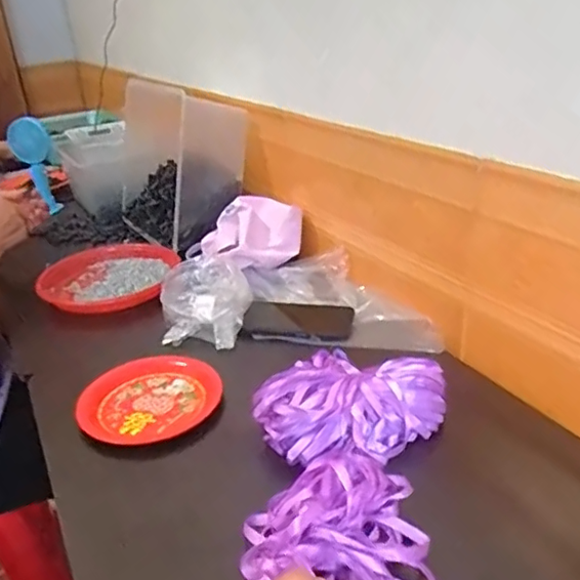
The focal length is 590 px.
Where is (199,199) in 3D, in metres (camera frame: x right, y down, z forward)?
(-0.172, -0.172, 1.126)

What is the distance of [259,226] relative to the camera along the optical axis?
3.513 ft

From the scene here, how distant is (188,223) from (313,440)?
25.48 inches

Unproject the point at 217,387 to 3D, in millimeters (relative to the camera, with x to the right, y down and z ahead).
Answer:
(-88, 119, 721)

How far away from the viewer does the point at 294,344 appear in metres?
0.839

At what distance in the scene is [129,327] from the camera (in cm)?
95.5

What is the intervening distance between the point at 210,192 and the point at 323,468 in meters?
0.693

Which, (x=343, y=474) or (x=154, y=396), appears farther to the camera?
(x=154, y=396)

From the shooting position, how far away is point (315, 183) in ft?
3.485

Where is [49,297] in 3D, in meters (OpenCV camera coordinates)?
(-0.387, 0.012, 0.950)

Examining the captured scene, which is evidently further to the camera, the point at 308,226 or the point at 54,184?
the point at 54,184

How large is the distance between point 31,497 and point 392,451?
2.485 feet

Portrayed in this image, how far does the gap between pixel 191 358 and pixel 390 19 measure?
100.2 centimetres

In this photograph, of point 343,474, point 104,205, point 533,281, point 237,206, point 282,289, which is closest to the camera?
point 343,474

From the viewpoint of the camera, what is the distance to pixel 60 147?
65.05 inches

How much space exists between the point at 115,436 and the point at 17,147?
110.9 centimetres

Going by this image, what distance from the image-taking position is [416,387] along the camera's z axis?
63.2cm

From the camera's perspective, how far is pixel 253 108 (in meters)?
1.096

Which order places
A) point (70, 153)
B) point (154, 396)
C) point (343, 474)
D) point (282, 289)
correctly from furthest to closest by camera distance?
point (70, 153)
point (282, 289)
point (154, 396)
point (343, 474)

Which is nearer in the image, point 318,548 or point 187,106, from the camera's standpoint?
point 318,548

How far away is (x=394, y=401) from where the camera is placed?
2.064ft

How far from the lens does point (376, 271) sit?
3.069 feet

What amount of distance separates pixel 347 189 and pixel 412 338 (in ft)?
1.002
